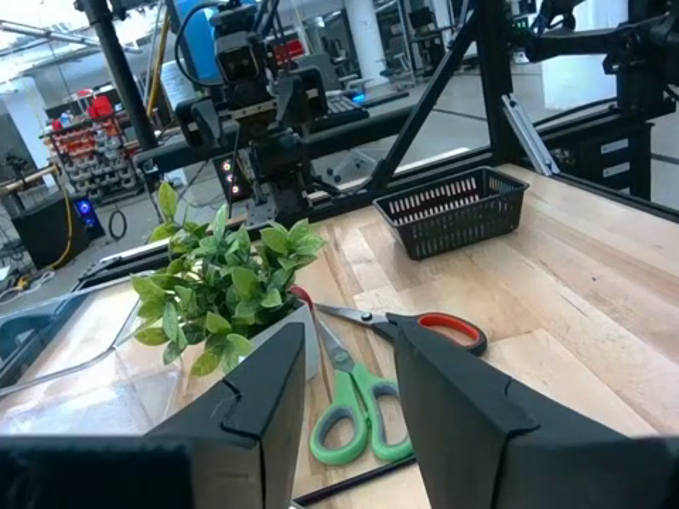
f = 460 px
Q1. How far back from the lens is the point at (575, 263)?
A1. Estimated at 17.2 in.

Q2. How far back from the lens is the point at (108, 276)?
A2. Estimated at 29.0 in.

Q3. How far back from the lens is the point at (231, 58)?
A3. Estimated at 21.4 in.

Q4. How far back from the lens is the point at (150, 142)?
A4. Estimated at 47.8 in.

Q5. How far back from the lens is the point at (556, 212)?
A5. Estimated at 21.5 in.

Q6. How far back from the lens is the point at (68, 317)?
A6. Estimated at 25.6 in.

